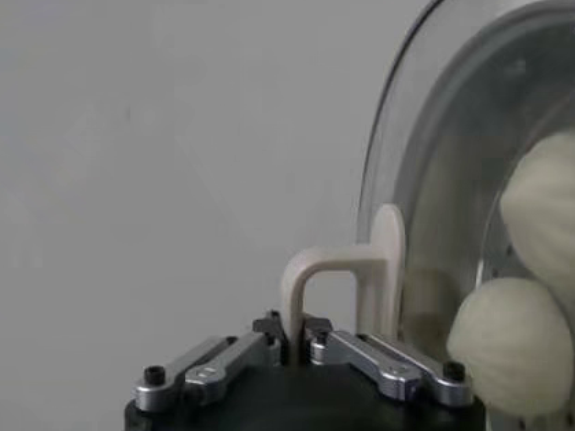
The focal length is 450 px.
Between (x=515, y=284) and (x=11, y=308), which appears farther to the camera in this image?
(x=11, y=308)

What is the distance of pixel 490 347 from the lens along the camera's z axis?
253mm

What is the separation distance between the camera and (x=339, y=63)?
0.487 m

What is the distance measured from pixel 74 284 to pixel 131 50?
26.6 cm

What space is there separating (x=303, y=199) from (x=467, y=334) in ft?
0.841

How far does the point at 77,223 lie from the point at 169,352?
17.7cm

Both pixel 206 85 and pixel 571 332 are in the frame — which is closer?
pixel 571 332

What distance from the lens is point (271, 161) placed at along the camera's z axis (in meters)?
0.492

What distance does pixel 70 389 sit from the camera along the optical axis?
0.501m

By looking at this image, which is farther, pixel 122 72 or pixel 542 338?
pixel 122 72

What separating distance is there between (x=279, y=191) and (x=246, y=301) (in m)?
0.127

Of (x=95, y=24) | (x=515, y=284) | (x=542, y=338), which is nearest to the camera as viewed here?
(x=542, y=338)

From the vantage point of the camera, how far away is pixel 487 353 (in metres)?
0.254

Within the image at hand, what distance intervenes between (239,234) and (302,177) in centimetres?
9.3

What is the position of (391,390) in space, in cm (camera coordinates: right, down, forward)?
(3.6, 6.1, 15.7)

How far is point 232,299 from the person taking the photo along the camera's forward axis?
50.1cm

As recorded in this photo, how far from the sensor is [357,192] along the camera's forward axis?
0.498 meters

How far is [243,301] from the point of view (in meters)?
0.501

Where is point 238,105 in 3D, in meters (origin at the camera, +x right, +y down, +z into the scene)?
(-0.054, -0.119, 0.486)

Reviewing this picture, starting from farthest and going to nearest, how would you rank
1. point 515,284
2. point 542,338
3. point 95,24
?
point 95,24, point 515,284, point 542,338

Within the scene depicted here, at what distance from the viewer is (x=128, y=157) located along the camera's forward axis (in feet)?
1.597

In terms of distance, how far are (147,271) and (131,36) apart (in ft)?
0.839

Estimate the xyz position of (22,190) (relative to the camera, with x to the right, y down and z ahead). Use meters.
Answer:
(-0.296, -0.028, 0.487)
